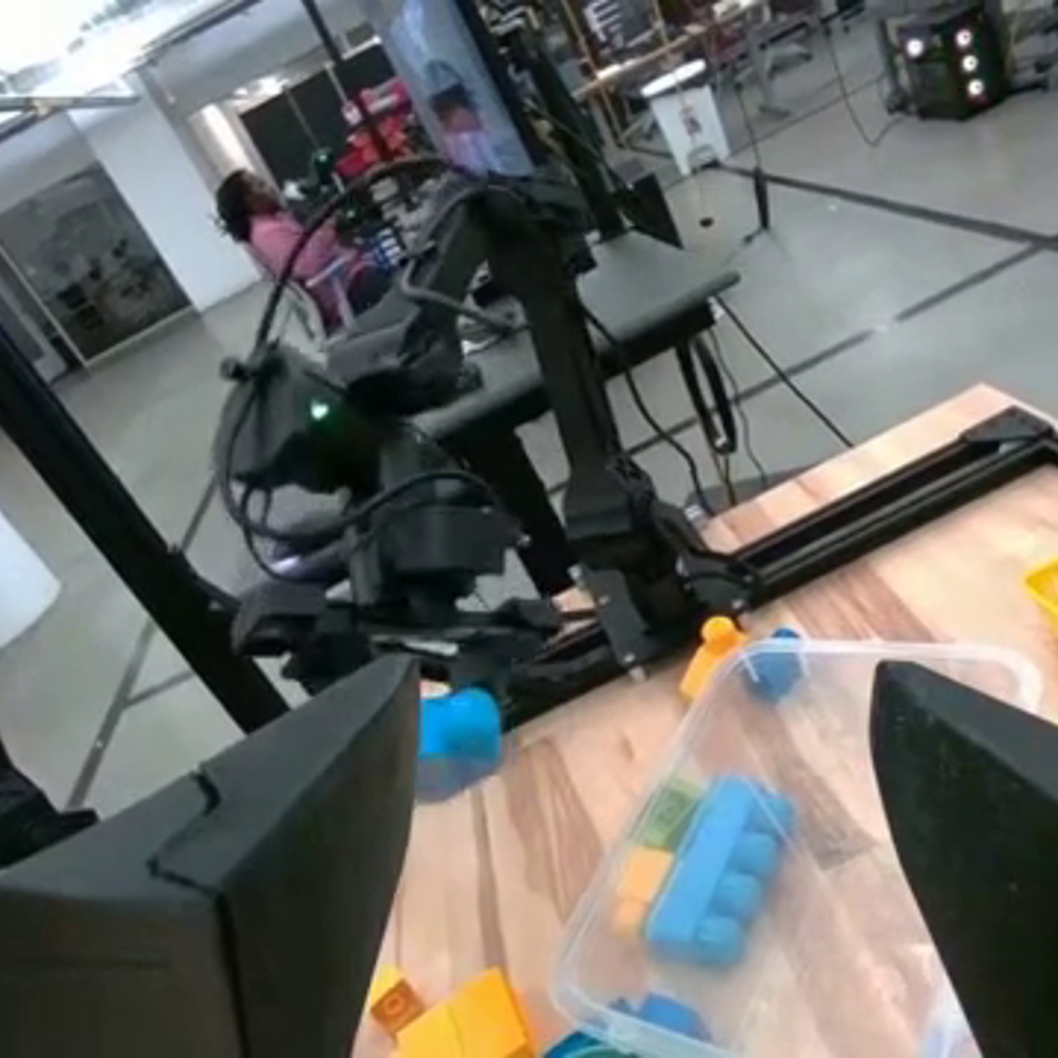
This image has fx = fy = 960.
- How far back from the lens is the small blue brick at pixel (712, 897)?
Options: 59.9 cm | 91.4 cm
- 59.9 cm
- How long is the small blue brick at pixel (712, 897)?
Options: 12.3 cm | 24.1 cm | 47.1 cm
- 12.3 cm
